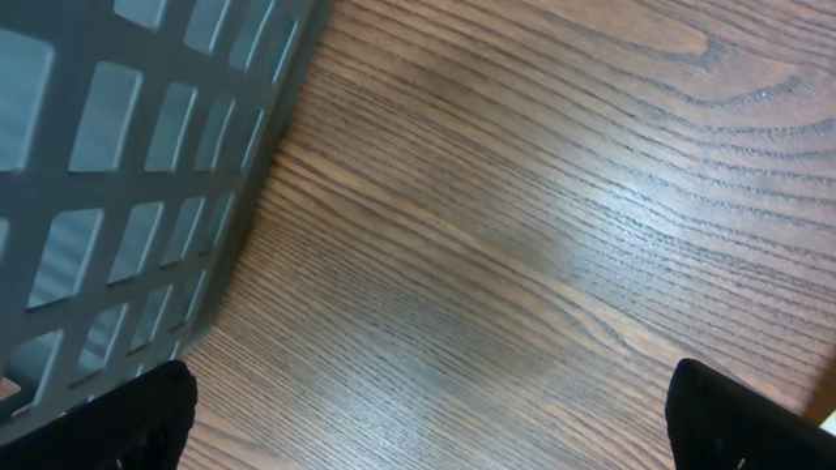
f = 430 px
[INFO] Up/down (gripper camera) from the tool axis to the grey plastic basket at column 149, row 84: up
[INFO] forward gripper travel left to the grey plastic basket at column 149, row 84: 4.4 cm
[INFO] the grey plastic basket at column 149, row 84 sideways distance from gripper: 6.9 cm to the left
